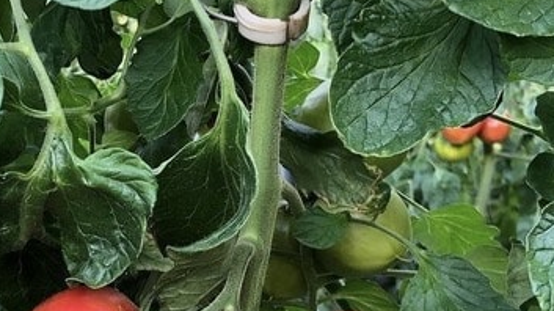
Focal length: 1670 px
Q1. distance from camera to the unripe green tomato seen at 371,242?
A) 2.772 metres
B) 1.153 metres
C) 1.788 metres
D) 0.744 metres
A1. D)

